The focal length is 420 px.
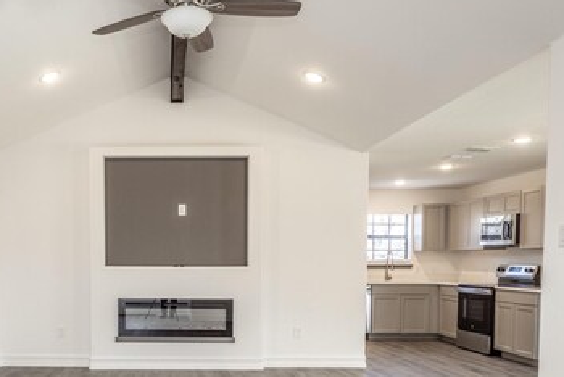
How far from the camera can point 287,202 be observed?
478cm

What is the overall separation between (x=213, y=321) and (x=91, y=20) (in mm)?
3191

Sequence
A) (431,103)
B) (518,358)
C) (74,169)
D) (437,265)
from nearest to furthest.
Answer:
(431,103) < (74,169) < (518,358) < (437,265)

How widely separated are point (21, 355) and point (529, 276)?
6064 millimetres

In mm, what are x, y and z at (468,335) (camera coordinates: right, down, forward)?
(2340, 1962, 6145)

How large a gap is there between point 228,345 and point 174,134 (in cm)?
240

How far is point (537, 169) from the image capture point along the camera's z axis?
6360 millimetres

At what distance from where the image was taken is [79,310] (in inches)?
166

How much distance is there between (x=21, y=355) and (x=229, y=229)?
2671mm

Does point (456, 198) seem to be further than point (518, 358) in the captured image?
Yes

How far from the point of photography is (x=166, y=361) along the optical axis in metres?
4.28

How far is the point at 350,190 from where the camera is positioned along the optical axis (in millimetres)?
4942

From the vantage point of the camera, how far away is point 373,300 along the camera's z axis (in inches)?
259

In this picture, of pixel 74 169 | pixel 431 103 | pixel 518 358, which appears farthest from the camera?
pixel 518 358

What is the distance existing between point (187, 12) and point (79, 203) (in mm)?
3069

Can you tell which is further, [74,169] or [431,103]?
[74,169]

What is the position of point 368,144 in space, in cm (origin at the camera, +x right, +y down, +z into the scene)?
(83, -46, 471)

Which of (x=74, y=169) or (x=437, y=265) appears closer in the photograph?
(x=74, y=169)

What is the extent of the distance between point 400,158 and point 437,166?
82 cm

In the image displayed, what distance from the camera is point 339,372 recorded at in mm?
4585

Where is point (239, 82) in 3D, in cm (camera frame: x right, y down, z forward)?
(-48, -109, 435)

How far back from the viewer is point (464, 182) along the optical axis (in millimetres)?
7431

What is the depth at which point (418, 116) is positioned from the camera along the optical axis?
3814 mm
